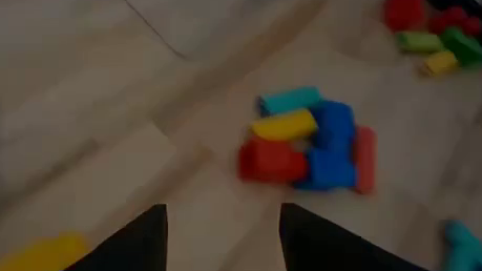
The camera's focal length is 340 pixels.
**Question:** Would a ruler show the red block at (271, 163) as wider than 2 cm?
**Answer:** yes

**Question:** Please estimate the real-world length of the red block at (271, 163), taking its longest visible dimension. Give it in centimeters.
**Answer:** approx. 6.3 cm

**Question:** Out of the small yellow plastic brick at (288, 126) and the green block at (416, 41), which one is the farther away?
**Answer:** the green block

**Question:** The red block at (271, 163) is how far from the camera? Give it in centimeters.
**Answer:** approx. 29.7 cm

